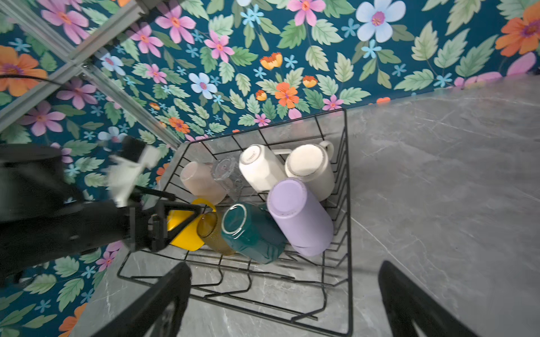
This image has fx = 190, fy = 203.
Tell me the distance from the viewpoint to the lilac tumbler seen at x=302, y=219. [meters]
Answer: 0.261 meters.
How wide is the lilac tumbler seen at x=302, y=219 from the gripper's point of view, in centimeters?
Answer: 6.9 centimeters.
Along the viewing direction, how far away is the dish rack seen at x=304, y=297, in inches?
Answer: 12.8 inches.
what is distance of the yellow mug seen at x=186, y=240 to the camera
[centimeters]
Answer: 40.2 centimeters.
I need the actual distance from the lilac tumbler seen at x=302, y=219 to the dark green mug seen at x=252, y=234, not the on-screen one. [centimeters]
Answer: 8.9 centimeters.
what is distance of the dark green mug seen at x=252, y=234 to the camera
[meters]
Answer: 0.298 meters.
